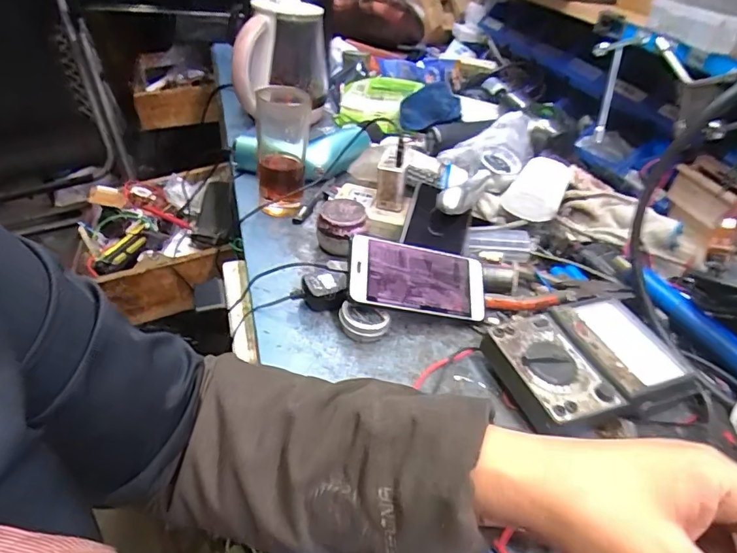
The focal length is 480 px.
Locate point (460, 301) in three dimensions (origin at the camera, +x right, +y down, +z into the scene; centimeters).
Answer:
(10.0, 2.7, 52.2)

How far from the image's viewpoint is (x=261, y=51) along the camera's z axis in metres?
0.736

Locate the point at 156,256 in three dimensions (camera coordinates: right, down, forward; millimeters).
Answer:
(-333, -31, 754)

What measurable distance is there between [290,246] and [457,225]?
0.211 meters

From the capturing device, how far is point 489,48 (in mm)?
1026

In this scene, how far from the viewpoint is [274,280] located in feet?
1.750

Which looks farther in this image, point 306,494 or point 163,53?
point 163,53

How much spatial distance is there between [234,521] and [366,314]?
0.234m

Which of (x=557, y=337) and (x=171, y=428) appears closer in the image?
(x=171, y=428)

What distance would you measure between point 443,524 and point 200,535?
39.14 inches

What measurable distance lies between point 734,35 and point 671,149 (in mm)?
181

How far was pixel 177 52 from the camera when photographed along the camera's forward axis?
1.407 m

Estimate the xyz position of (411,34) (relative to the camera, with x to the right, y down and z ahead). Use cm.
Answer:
(9.3, -51.7, 102.3)

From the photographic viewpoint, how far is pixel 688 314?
20.29 inches

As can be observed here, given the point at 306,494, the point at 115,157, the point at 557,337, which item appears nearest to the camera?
the point at 306,494

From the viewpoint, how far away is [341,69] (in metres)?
1.009

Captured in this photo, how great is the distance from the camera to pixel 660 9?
0.594m

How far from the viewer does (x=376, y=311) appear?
1.592 ft

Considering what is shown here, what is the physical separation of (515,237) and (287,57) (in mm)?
499

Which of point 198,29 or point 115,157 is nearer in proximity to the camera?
point 198,29

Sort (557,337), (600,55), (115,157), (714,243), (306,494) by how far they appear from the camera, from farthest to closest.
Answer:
(115,157)
(600,55)
(714,243)
(557,337)
(306,494)

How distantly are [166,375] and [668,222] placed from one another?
2.005 feet

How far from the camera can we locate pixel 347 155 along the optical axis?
0.710m
